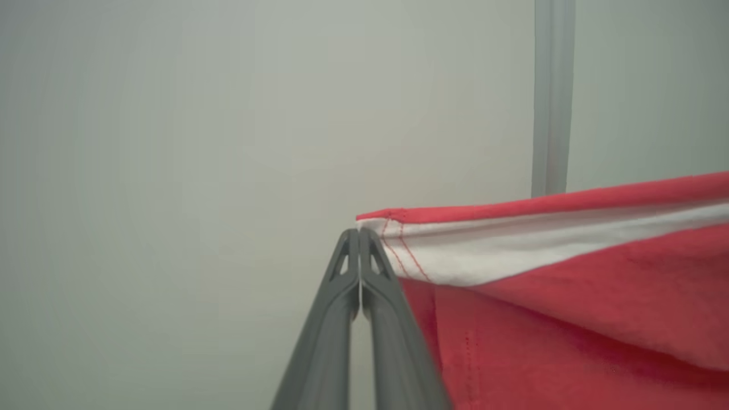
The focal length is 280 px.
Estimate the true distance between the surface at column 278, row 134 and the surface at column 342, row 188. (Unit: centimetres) 9 centimetres
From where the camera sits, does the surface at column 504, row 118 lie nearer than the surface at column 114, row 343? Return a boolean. false
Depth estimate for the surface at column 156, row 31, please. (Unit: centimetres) 23 centimetres
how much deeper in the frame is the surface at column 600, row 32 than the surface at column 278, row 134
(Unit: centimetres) 9 centimetres
